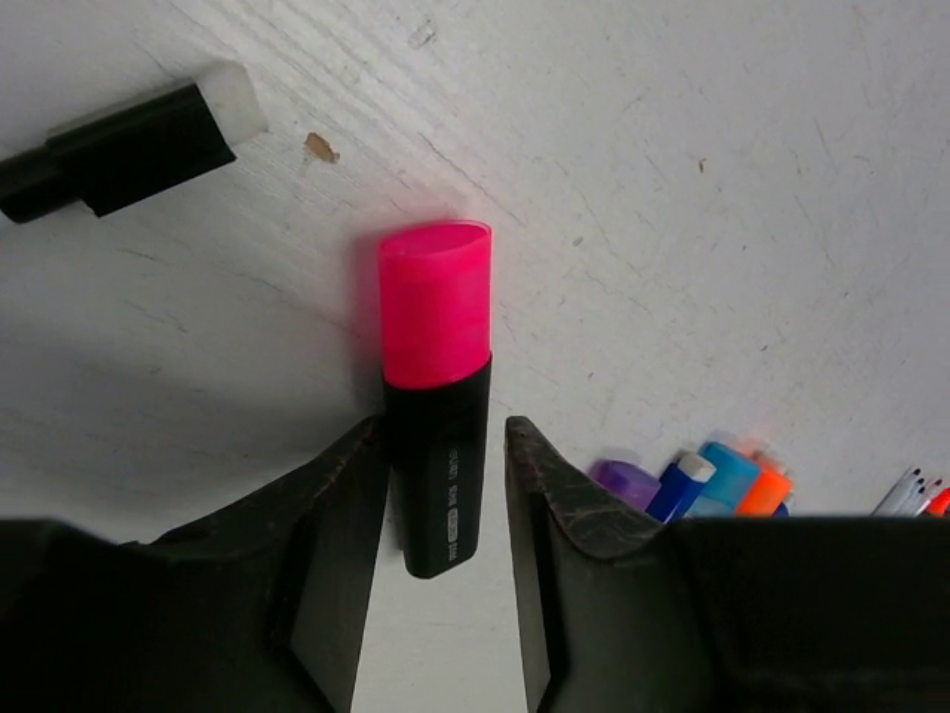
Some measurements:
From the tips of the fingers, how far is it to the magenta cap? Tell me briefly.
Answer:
My estimate: 0.051 metres.
